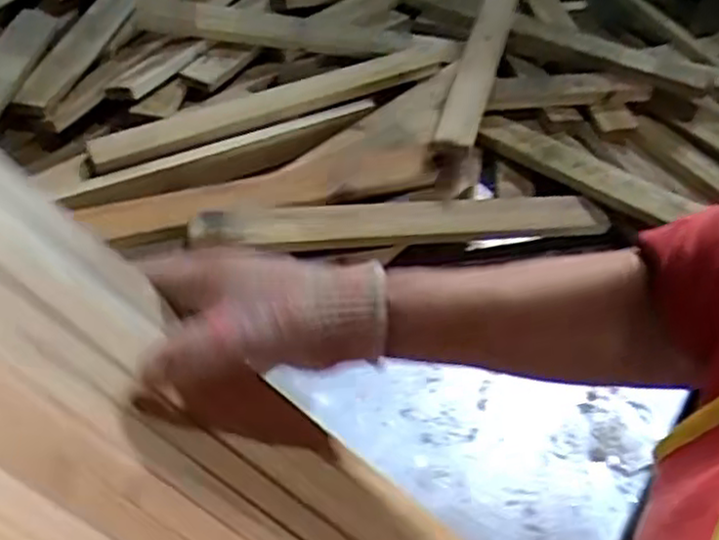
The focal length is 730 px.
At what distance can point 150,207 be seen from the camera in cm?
84.3

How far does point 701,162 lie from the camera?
3.164 ft

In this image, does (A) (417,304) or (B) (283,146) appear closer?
(A) (417,304)

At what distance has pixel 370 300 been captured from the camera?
41.0cm

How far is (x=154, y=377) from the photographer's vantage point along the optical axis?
381 millimetres

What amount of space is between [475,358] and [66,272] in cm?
23.6

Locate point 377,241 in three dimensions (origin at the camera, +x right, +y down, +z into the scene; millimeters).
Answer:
(21, -34, 850)

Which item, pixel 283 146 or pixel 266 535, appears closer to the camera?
pixel 266 535

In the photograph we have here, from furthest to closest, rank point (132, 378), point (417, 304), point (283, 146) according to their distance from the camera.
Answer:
point (283, 146) > point (417, 304) > point (132, 378)

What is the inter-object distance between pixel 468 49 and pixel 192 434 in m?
0.870

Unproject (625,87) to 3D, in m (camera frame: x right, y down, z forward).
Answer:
(0.387, -0.265, 1.041)

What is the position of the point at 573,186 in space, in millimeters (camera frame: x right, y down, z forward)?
(282, -110, 945)

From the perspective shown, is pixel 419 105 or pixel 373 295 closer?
pixel 373 295

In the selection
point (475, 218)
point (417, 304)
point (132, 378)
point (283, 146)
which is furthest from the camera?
point (283, 146)

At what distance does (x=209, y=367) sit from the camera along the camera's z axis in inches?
15.21

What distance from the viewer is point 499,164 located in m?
0.990

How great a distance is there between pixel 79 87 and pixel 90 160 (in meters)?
0.170

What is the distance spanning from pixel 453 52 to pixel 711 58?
62.0 centimetres

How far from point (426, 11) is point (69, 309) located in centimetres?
101.3

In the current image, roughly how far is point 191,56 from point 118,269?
79.4cm

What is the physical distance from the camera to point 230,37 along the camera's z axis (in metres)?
1.141

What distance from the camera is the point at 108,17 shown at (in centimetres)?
114.3

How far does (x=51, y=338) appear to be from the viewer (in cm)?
35.8
